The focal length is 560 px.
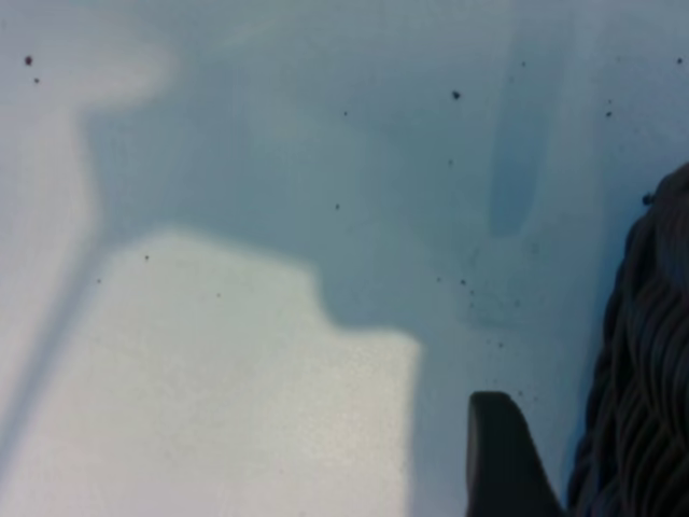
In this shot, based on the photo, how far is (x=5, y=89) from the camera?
0.469 feet

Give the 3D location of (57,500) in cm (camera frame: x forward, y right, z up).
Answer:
(16.5, -8.6, -7.5)

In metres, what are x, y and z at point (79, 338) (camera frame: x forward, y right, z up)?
(0.157, -0.076, -0.027)

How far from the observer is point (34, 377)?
15.8cm

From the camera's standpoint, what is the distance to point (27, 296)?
0.504 ft

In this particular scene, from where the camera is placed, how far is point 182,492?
169mm

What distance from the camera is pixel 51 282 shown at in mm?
154

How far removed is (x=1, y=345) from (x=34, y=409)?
0.021 m

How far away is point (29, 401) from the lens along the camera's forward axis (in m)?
0.159

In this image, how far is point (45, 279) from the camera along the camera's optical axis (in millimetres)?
153

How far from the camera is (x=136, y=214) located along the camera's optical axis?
15.3cm

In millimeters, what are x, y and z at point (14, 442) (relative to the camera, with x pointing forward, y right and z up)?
(161, -96, -57)

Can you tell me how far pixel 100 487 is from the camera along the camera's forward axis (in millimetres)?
166
